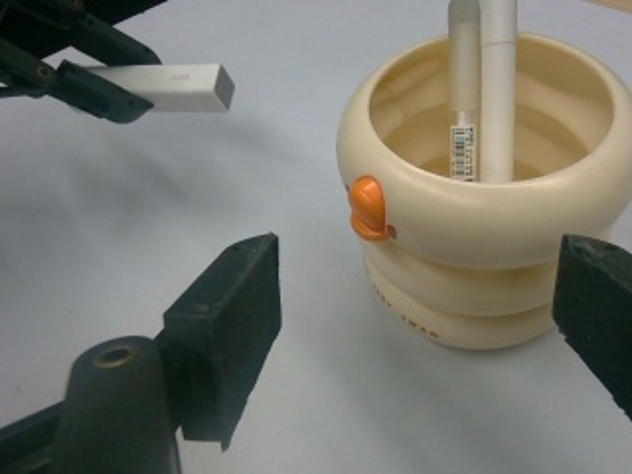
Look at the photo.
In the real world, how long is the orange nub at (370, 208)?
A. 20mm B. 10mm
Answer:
A
